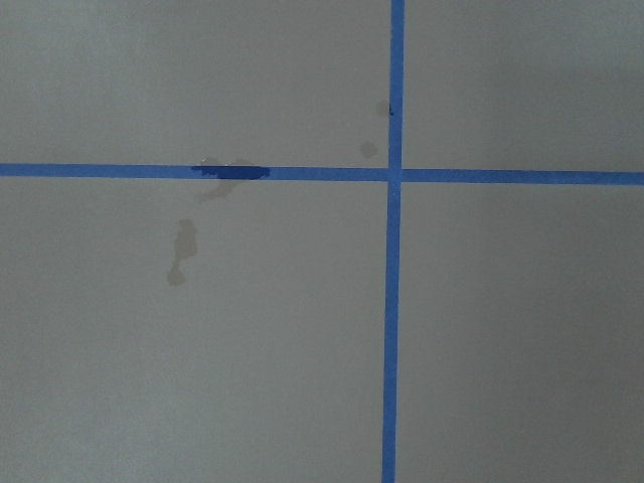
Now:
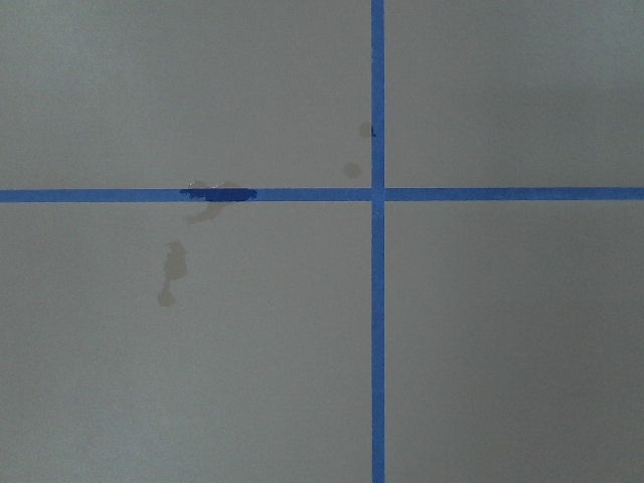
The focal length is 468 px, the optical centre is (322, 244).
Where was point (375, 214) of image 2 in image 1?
[391, 195]
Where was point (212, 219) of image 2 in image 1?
[224, 197]
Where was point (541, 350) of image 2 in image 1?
[557, 337]
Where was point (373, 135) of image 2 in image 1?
[391, 113]
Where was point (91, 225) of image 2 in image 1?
[99, 201]
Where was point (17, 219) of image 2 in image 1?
[24, 194]
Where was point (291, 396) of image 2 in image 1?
[301, 379]
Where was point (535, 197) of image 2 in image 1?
[555, 181]
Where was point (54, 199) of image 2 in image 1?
[63, 174]
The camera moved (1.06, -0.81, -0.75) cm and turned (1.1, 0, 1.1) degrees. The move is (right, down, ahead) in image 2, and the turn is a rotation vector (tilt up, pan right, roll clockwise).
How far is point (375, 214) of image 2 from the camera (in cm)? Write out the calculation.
In image 1: (391, 195)
Lens distortion: small
Without the rotation = (391, 195) rotated by (-1.1, 0, -1.1) degrees = (390, 203)
Disparity in x = 390 - 375 = 15 px
Pixels from centre = 390 - 322 = 68 px
Depth = (focal length * move right - pixels from centre * move ahead) / disparity = (468 * 1.06 - 68 * (-0.75)) / 15 = (496.08 - (-51)) / 15 = 547.08 / 15 = 36.5 cm
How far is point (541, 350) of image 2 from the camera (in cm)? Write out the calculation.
In image 1: (557, 337)
Lens distortion: small
Without the rotation = (557, 337) rotated by (-1.1, 0, -1.1) degrees = (560, 342)
Disparity in x = 560 - 541 = 19 px
Pixels from centre = 560 - 322 = 238 px
Depth = (focal length * move right - pixels from centre * move ahead) / disparity = (468 * 1.06 - 238 * (-0.75)) / 19 = (496.08 - (-178.5)) / 19 = 674.58 / 19 = 35.5 cm
